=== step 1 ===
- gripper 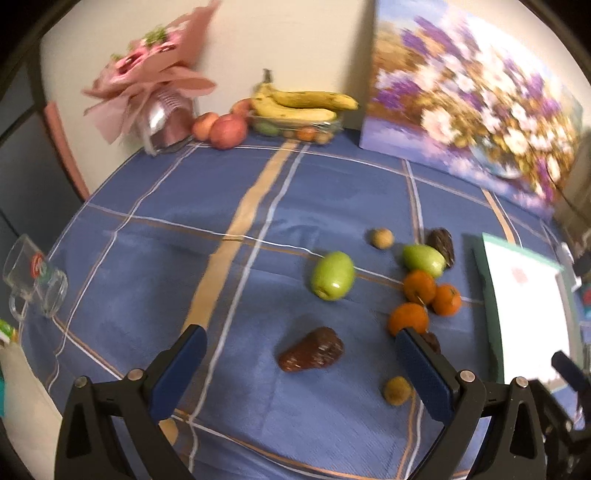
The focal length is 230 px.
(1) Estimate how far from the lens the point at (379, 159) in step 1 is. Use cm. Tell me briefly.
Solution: 37.7cm or so.
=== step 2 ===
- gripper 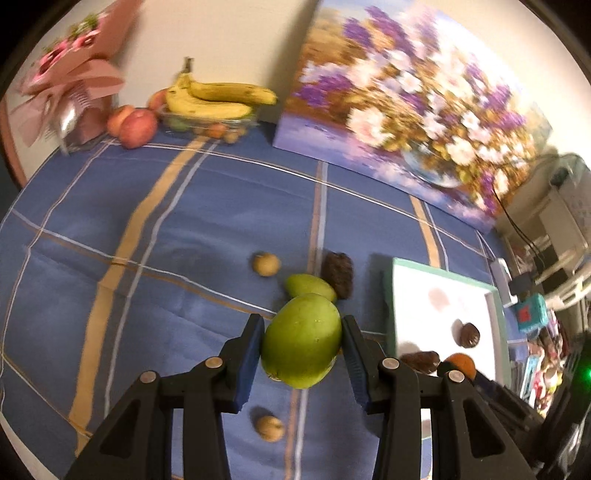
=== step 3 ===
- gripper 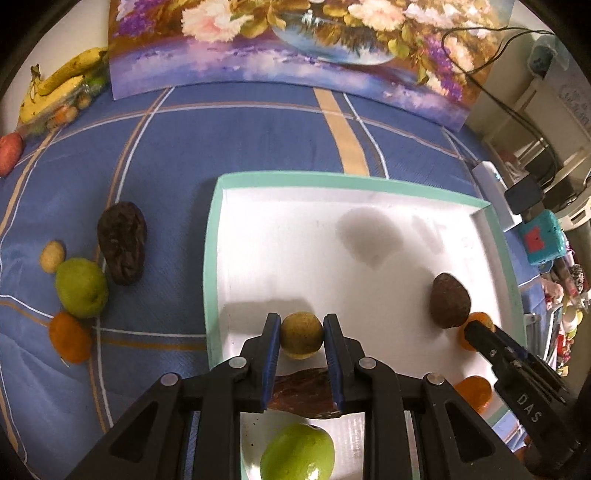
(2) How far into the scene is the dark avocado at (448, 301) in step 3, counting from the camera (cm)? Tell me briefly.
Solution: About 13.6cm from the camera.
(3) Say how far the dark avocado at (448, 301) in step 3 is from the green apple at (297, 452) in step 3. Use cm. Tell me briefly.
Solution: Just about 13.7cm.
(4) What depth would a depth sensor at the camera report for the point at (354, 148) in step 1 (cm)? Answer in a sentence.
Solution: The camera is 39.7cm from the point at (354, 148) in step 1.
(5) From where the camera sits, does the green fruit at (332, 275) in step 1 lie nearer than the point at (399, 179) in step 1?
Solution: Yes.
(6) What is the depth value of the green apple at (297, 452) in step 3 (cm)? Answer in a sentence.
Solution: The camera is 8.2cm from the green apple at (297, 452) in step 3.
